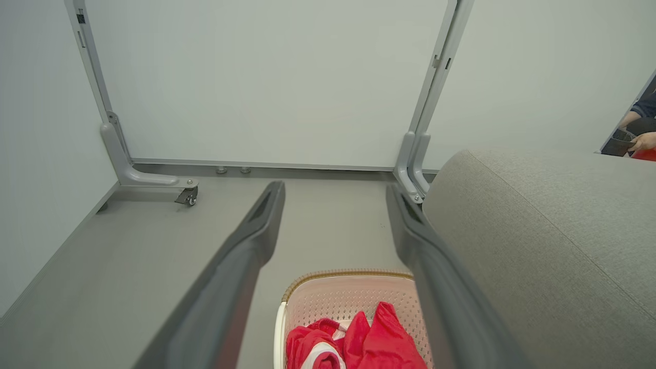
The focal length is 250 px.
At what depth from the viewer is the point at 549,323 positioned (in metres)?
0.36

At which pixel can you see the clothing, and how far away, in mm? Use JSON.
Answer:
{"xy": [379, 344], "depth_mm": 454}

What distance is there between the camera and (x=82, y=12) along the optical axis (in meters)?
0.56

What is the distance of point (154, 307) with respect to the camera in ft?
1.70

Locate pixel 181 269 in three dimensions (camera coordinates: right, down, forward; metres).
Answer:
(-0.354, 0.225, 0.598)

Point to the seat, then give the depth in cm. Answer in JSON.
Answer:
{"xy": [538, 246], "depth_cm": 40.0}

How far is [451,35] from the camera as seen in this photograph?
0.76 meters

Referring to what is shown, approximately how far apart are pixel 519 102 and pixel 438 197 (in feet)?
1.97

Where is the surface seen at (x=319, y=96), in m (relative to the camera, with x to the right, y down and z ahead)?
(-0.028, -0.258, 0.800)

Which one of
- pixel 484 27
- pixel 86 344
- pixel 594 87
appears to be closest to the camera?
pixel 86 344

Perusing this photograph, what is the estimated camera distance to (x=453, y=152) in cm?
100.2

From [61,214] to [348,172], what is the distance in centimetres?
86.6

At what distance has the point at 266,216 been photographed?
0.09 meters

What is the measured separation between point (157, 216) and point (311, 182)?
51.3cm

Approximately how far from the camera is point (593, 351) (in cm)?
30.4

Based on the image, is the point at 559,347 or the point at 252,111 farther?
the point at 252,111

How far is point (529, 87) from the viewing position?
892 millimetres

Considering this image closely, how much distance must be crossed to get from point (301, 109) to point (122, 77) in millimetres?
506

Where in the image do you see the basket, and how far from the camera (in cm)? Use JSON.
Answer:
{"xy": [348, 291], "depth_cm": 50.4}

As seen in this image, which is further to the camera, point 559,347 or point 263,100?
point 263,100
